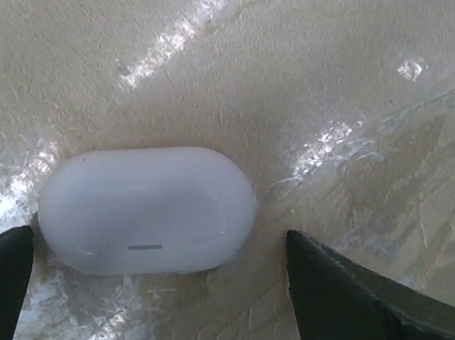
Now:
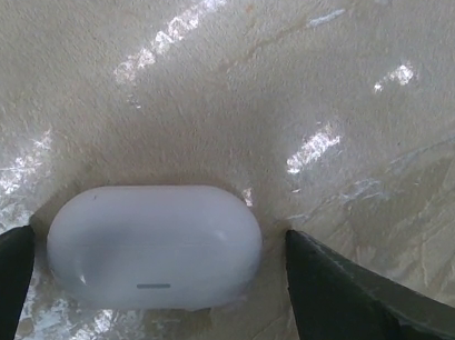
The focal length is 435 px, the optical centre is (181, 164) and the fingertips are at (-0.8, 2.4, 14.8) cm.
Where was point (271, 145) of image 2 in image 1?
[262, 106]
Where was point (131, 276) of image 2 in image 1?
[123, 238]
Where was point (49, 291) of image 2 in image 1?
[44, 263]
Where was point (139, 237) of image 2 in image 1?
[130, 199]
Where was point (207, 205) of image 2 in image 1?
[198, 165]
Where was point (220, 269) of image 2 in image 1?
[213, 228]
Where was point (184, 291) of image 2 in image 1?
[176, 252]
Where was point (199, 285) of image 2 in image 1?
[192, 245]
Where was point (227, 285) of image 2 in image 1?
[221, 244]
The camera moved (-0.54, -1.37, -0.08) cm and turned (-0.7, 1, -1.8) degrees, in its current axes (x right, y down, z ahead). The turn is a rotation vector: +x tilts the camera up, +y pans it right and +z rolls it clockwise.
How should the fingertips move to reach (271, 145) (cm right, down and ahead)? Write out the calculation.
Same point in image 1: (262, 106)
Lens distortion: small
Corrected for the turn = (262, 106) rotated by (0.7, -1, 1.8) degrees = (256, 103)
Shift in y = 103 - 145 = -42 px
Pixels from centre = 103 - 164 = -61 px
Depth = (focal length * move down - pixels from centre * move ahead) / shift = (435 * (-1.37) - (-61) * (-0.08)) / (-42) = (-595.95 - 4.88) / (-42) = -600.83 / (-42) = 14.3 cm
Right of the camera = (x - centre x) * depth / focal length = (271 - 181) * 14.3 / 435 = 3.0 cm
Down from the camera = (y - centre y) * depth / focal length = (145 - 164) * 14.3 / 435 = -0.6 cm
From the fingertips = (right, down, depth) - fingertips = (3.0, -0.6, 14.3) - (-0.8, 2.4, 14.8) = (3.8, -3.0, -0.5) cm
Between the fingers? no
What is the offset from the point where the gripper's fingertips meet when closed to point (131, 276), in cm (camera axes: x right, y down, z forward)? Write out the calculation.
Same point in image 1: (123, 238)
Lens distortion: small
Corrected for the turn = (123, 238) rotated by (0.7, -1, 1.8) degrees = (113, 231)
Shift in y = 231 - 276 = -45 px
Pixels from centre = 231 - 164 = 67 px
Depth = (focal length * move down - pixels from centre * move ahead) / shift = (435 * (-1.37) - 67 * (-0.08)) / (-45) = (-595.95 - (-5.36)) / (-45) = -590.59 / (-45) = 13.1 cm
Right of the camera = (x - centre x) * depth / focal length = (131 - 181) * 13.1 / 435 = -1.5 cm
Down from the camera = (y - centre y) * depth / focal length = (276 - 164) * 13.1 / 435 = 3.4 cm
From the fingertips = (right, down, depth) - fingertips = (-1.5, 3.4, 13.1) - (-0.8, 2.4, 14.8) = (-0.7, 1.0, -1.7) cm
Between the fingers? yes
